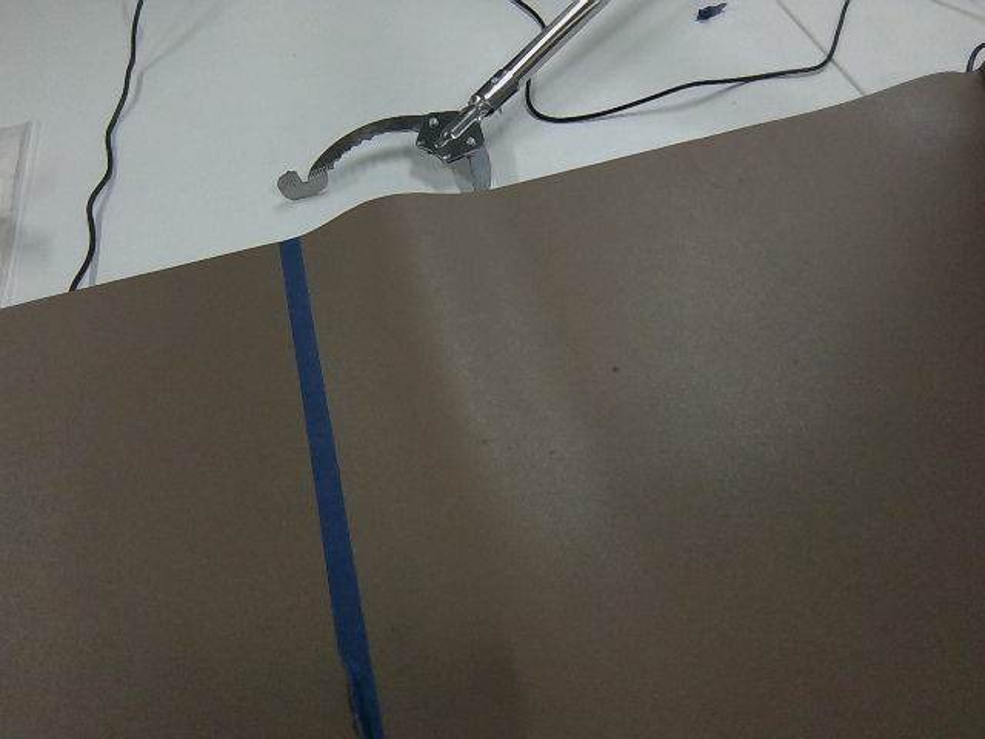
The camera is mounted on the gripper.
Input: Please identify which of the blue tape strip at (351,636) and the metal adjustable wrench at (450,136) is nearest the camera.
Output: blue tape strip
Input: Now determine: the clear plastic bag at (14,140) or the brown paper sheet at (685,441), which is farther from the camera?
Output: clear plastic bag
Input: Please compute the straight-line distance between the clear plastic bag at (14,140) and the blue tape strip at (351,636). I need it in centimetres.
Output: 53.7
